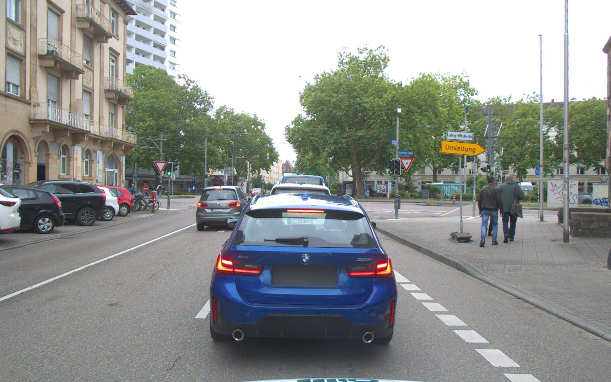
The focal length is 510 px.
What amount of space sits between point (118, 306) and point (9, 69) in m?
24.2

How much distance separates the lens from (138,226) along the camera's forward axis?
69.7 ft

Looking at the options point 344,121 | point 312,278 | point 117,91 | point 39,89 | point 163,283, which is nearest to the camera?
point 312,278

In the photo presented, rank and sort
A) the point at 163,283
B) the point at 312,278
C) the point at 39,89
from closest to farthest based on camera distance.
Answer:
the point at 312,278 → the point at 163,283 → the point at 39,89

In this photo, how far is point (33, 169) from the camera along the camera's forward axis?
28078 millimetres

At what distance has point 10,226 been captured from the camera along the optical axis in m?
13.8

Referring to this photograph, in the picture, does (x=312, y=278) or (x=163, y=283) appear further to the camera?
(x=163, y=283)

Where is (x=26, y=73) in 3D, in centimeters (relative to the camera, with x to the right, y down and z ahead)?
(-1510, -580, 2735)

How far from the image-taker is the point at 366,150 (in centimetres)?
7207

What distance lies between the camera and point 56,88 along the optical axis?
31.3m

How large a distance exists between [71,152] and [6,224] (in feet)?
67.7

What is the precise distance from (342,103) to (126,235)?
53828 millimetres

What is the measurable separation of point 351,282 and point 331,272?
0.64 ft

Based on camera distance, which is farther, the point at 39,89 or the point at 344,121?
the point at 344,121

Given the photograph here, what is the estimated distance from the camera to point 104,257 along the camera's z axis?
1158 centimetres

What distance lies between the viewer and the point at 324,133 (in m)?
70.3

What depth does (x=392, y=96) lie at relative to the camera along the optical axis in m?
67.6

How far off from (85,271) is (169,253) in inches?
113

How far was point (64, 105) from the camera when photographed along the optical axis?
32021mm

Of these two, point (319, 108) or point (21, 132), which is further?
point (319, 108)

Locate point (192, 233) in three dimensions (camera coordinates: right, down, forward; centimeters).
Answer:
(-411, 150, 1790)

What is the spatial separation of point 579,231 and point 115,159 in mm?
36051

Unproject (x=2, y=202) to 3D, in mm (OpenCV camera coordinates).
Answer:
(-8219, 367, 13710)
